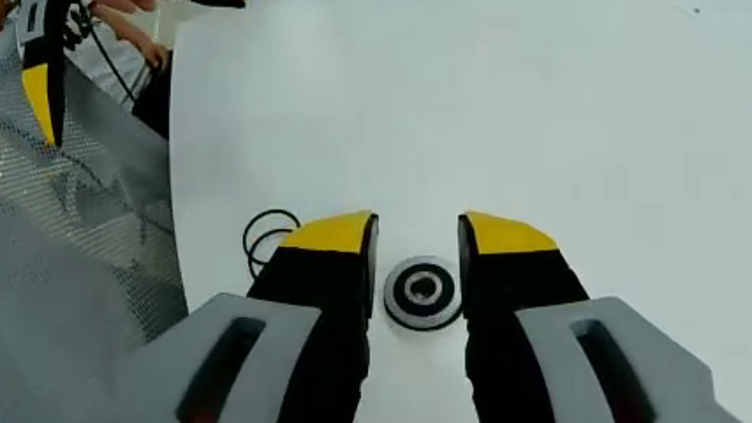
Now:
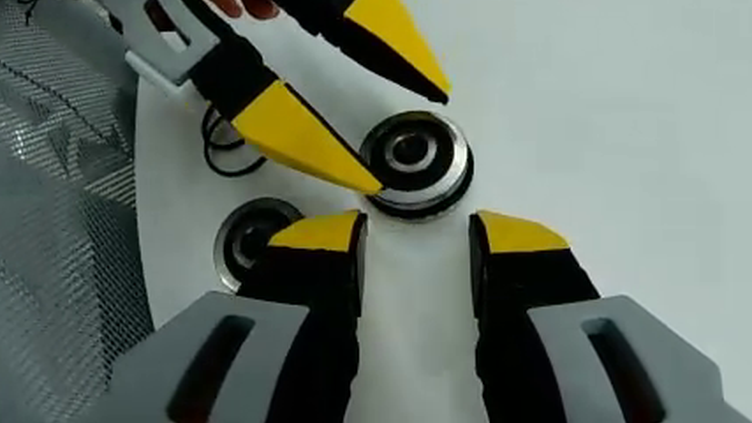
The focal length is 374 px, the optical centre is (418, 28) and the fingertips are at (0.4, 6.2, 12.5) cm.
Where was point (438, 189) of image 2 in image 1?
[442, 315]
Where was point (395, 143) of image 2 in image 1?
[412, 282]
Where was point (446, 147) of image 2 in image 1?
[449, 287]
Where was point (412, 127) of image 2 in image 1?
[425, 270]
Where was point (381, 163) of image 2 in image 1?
[401, 295]
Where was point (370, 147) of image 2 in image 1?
[393, 281]
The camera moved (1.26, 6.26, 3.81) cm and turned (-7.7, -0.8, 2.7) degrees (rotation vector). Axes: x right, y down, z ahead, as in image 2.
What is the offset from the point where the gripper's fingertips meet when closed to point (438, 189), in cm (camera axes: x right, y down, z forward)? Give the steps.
Same point in image 1: (442, 315)
Lens distortion: too large to triangulate
Depth ≈ 12.1 cm
Right of the camera ≈ 0.7 cm
Down from the camera ≈ 5.6 cm
Offset = (right, down, depth) - fingertips = (0.7, 5.6, 12.1) - (0.4, 6.2, 12.5) = (0.3, -0.6, -0.4) cm
Between the fingers? yes
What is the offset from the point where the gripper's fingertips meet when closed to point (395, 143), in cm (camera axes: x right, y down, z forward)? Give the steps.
Same point in image 1: (412, 282)
Lens distortion: too large to triangulate
Depth ≈ 13.6 cm
Right of the camera = (x - centre x) · depth / focal length = (395 - 418) · 13.6 / 374 = -0.8 cm
Down from the camera = (y - centre y) · depth / focal length = (143 - 28) · 13.6 / 374 = 4.2 cm
Offset = (right, down, depth) - fingertips = (-0.8, 4.2, 13.6) - (0.4, 6.2, 12.5) = (-1.2, -2.0, 1.1) cm
Between the fingers? no
